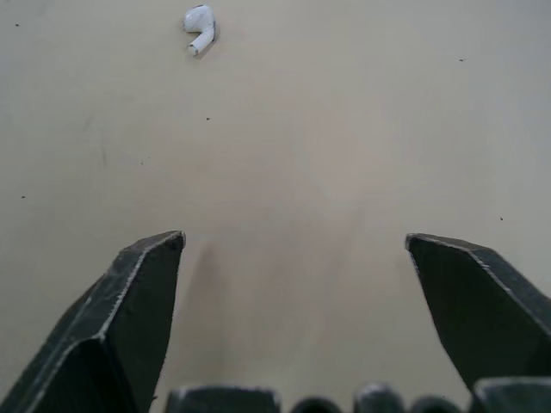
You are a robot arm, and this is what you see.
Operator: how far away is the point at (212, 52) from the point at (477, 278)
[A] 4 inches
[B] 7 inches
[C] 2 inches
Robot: B
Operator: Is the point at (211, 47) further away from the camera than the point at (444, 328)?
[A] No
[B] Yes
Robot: B
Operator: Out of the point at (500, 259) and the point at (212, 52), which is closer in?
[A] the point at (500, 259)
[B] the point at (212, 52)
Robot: A
